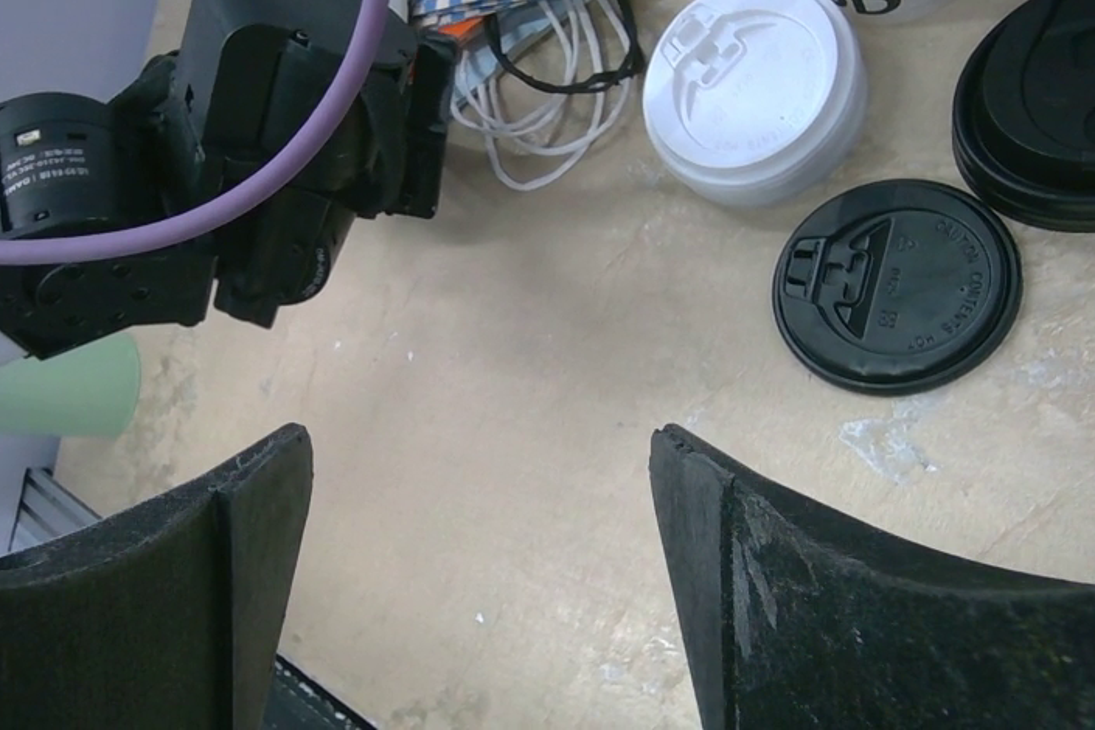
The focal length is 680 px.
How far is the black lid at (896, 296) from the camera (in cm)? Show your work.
Physical size: about 8.7 cm
Opposite edges: (896, 179), (896, 395)
Apparent size = 395 - 179 = 216 px
Distance = focal length * physical size / apparent size = 680 * 8.7 / 216 = 27.4 cm
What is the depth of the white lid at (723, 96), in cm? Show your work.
Physical size: about 9.2 cm
Opposite edges: (642, 96), (867, 96)
Apparent size = 867 - 642 = 225 px
Distance = focal length * physical size / apparent size = 680 * 9.2 / 225 = 27.8 cm
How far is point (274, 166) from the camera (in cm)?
20.8
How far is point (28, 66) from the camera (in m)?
0.67
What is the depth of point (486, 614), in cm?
38.1
